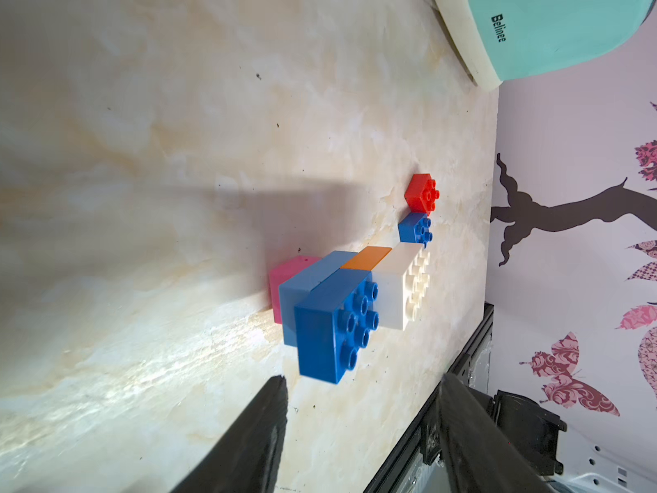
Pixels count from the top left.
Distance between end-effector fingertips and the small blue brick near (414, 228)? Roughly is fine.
About 8 in

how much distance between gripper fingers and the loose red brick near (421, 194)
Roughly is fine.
About 9 in

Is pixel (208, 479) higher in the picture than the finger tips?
No

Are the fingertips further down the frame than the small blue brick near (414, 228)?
Yes

